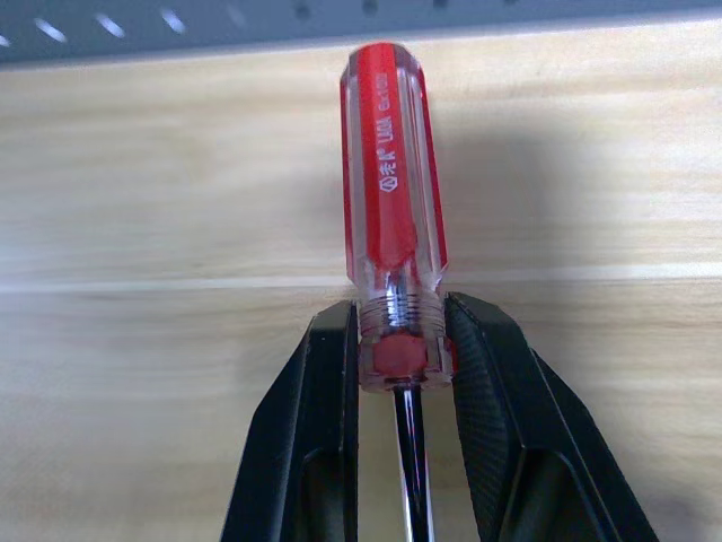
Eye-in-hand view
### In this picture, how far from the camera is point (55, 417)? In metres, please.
0.119 m from the camera.

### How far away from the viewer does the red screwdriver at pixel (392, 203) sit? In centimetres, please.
Depth: 9.8 cm.

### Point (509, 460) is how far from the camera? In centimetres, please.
Approximately 6.2 cm.

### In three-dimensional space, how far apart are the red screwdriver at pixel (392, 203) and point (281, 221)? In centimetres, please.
Estimated: 4.2 cm.

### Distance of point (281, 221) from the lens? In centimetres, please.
It's 12.9 cm away.

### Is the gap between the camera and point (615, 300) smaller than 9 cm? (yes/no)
no

